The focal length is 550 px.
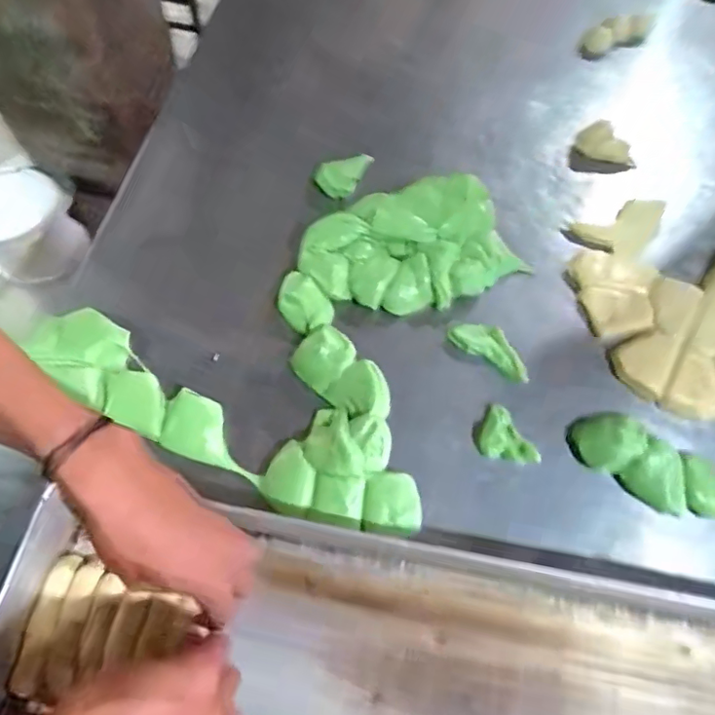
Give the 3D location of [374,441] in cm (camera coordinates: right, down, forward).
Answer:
(1.5, 7.3, 47.5)

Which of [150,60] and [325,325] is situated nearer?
[325,325]

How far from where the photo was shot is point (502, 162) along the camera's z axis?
26.29 inches

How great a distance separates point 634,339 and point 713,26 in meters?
0.686

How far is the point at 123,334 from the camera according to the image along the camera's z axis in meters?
0.533

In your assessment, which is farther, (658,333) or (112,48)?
(112,48)

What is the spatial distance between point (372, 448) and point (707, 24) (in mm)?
933

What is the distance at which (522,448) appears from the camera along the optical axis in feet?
1.641

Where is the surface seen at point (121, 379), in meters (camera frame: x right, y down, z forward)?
(-0.220, 0.020, 0.510)

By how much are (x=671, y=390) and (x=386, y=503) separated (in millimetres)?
301

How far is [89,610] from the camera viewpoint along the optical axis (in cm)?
41.7

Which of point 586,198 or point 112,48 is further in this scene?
point 112,48

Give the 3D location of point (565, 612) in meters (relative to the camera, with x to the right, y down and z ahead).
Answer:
(0.169, 0.207, 0.445)

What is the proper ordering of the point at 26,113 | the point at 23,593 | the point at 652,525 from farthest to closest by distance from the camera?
the point at 26,113 → the point at 652,525 → the point at 23,593

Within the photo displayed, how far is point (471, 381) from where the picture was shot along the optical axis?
1.746ft

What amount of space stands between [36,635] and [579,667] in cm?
41.3

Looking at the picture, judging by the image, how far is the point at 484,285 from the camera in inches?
22.64

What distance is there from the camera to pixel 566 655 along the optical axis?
43.1 centimetres

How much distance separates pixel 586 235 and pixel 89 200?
154.5 centimetres

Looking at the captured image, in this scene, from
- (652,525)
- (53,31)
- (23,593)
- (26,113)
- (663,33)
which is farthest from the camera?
(26,113)

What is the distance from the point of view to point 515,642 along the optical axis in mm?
432

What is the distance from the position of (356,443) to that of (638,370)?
0.945 feet

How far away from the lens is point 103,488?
32.8cm
